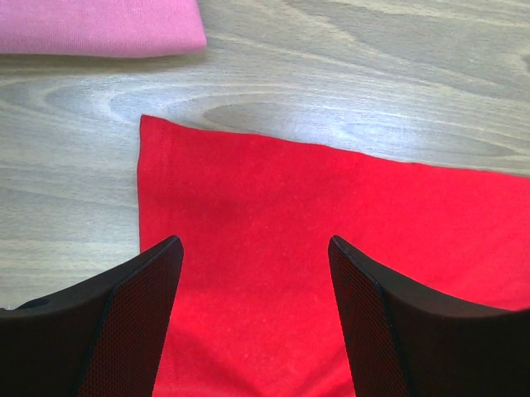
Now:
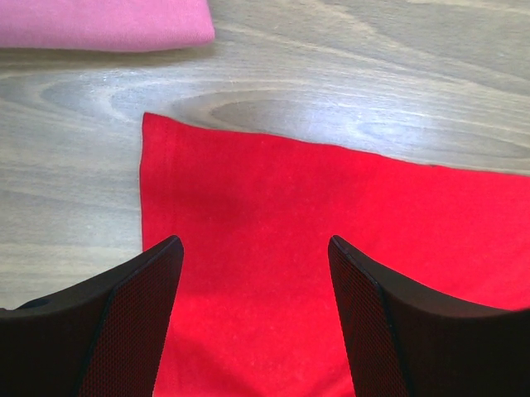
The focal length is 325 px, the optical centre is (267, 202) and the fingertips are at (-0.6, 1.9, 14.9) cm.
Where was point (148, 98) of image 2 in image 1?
[145, 101]
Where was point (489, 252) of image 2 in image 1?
[470, 245]
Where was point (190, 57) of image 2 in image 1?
[184, 63]
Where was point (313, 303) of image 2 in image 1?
[303, 297]
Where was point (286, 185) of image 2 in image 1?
[275, 183]
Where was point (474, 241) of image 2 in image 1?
[454, 234]
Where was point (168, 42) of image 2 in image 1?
[164, 49]
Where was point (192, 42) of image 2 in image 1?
[186, 49]
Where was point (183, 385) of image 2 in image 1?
[179, 375]
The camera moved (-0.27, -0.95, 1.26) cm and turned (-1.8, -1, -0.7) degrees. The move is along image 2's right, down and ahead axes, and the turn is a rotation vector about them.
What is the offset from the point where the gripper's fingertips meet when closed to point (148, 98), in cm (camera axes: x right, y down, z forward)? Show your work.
Match in image 1: (145, 101)
Lens distortion: small
With the camera's turn undone = (145, 101) rotated by (1.8, 1, 0.7) degrees = (152, 89)
Shift in y = 89 − 98 = -9 px, too small to triangulate
Depth by eye ≈ 18.8 cm
Right of the camera = (x − centre x) × depth ÷ focal length = (148 − 267) × 18.8 ÷ 325 = -6.9 cm
Down from the camera = (y − centre y) × depth ÷ focal length = (98 − 202) × 18.8 ÷ 325 = -6.0 cm
Offset = (right, down, depth) − fingertips = (-6.9, -6.0, 18.8) − (-0.6, 1.9, 14.9) = (-6.3, -7.9, 3.9) cm
If I closed now, would that point be between the fingertips? no
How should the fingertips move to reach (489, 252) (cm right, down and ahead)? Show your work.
Match in image 1: (470, 245)
Lens distortion: small
With the camera's turn undone = (470, 245) rotated by (1.8, 1, 0.7) degrees = (477, 238)
Shift in y = 238 − 252 = -14 px
Pixels from centre = 238 − 202 = 36 px
Depth = (focal length × move down − pixels from centre × move ahead) ÷ shift = (325 × (-0.95) − 36 × 1.26) ÷ (-14) = (-308.75 − 45.36) ÷ (-14) = -354.11 ÷ (-14) = 25.3 cm
Right of the camera ≈ 17.6 cm
Down from the camera ≈ 4.0 cm
Offset = (right, down, depth) − fingertips = (17.6, 4.0, 25.3) − (-0.6, 1.9, 14.9) = (18.2, 2.1, 10.4) cm
If I closed now, would that point be between the fingertips? no
